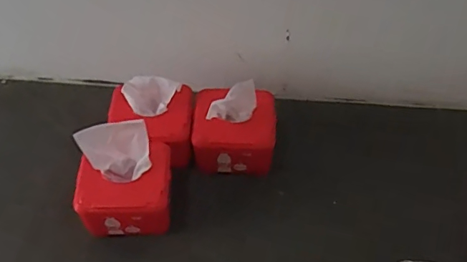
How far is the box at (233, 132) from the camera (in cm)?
76.7
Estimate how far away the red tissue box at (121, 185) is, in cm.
70.1
